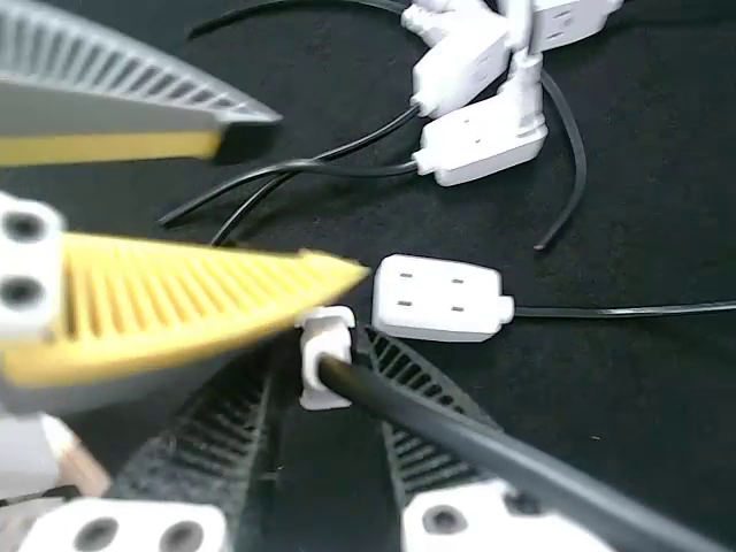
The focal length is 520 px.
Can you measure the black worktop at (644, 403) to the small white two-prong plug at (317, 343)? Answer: About 15.8 cm
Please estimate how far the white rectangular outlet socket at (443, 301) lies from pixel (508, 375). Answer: About 4.2 cm
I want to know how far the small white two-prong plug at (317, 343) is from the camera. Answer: About 11.6 cm
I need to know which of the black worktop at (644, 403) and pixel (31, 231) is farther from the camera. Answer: The black worktop at (644, 403)
